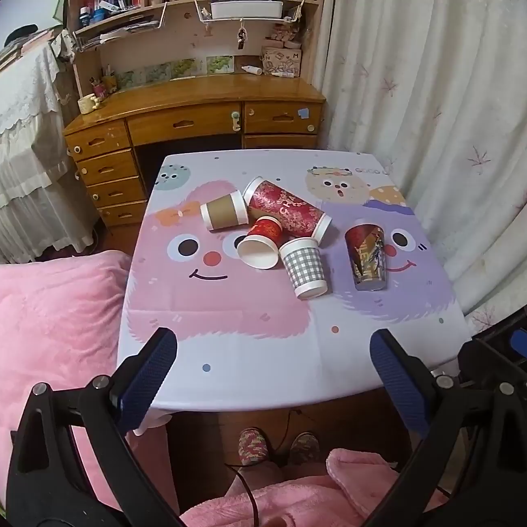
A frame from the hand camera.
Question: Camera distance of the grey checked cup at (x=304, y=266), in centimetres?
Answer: 40.1 centimetres, roughly.

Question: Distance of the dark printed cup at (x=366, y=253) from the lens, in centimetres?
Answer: The camera is 42.1 centimetres from the dark printed cup at (x=366, y=253).

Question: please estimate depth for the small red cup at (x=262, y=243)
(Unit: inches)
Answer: Estimated at 16.6 inches.

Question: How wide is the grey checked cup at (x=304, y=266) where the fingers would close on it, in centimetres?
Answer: It measures about 5.9 centimetres.

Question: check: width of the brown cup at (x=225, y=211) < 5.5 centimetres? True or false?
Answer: False.

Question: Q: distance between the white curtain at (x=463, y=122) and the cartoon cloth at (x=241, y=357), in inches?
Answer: ~24.8 inches

